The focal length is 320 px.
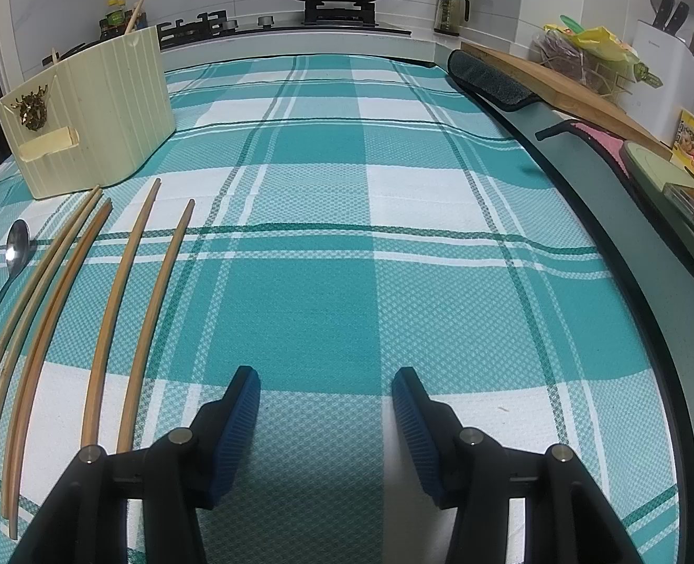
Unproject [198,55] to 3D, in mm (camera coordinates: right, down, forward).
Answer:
(-292, -469, 486)

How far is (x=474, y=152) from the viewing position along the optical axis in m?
0.26

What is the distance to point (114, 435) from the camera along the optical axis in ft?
0.32

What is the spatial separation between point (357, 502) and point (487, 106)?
0.46 meters

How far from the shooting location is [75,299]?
138 mm

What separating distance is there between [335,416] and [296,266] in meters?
0.08

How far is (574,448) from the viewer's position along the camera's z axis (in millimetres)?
100

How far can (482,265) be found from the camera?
167 millimetres

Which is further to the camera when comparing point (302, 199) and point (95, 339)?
point (302, 199)

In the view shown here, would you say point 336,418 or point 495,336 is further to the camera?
point 495,336

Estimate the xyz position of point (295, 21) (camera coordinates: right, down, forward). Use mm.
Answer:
(-135, -773, 712)

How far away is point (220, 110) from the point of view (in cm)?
31.4

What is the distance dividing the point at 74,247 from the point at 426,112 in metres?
0.36

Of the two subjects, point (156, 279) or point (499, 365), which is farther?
point (156, 279)

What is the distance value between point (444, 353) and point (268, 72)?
51.2cm

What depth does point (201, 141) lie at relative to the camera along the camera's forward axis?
0.849ft

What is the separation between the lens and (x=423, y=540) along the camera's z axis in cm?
8.3

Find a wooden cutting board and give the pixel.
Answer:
[566, 84]
